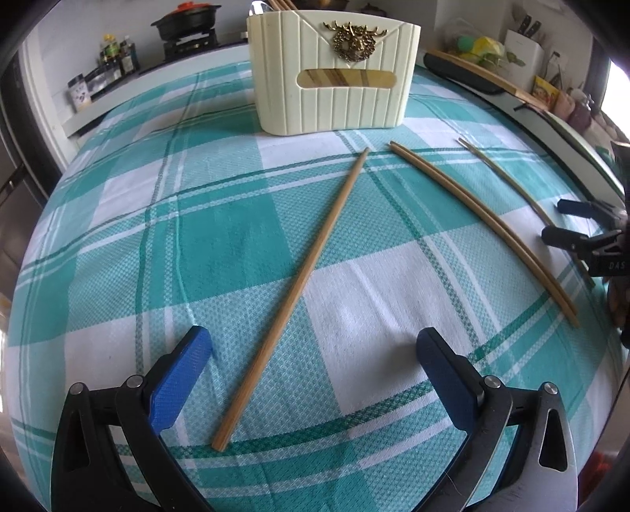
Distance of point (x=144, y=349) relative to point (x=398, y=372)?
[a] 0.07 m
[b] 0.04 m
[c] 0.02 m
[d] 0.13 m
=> [d]
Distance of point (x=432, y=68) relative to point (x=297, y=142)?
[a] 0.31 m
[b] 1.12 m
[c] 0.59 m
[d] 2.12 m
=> [c]
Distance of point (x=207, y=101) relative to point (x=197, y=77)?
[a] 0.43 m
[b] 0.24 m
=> [b]
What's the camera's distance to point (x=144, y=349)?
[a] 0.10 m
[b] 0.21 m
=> [a]
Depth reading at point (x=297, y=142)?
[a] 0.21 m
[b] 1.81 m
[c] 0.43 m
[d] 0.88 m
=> [a]
